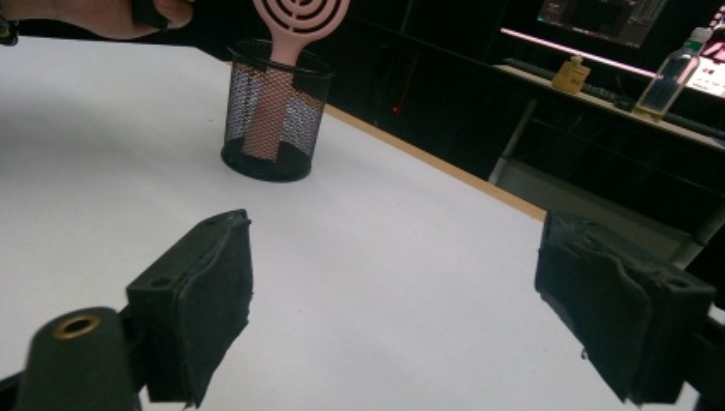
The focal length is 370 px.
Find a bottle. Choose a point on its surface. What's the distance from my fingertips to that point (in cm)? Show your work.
Where the fingertips would meet: at (391, 227), depth ~ 11.2 cm
Bottle: at (677, 67), depth ~ 102.7 cm
Forward = object depth - fingertip depth = 102.7 - 11.2 = 91.5 cm
Right of the fingertips ~ 87.1 cm
Down from the fingertips ~ -38.9 cm
Total distance = sqrt(forward**2 + right**2 + down**2) = sqrt(91.5**2 + 87.1**2 + (-38.9)**2) = 132.2 cm
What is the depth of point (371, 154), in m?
0.443
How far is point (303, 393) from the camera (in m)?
0.167
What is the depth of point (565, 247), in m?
0.083
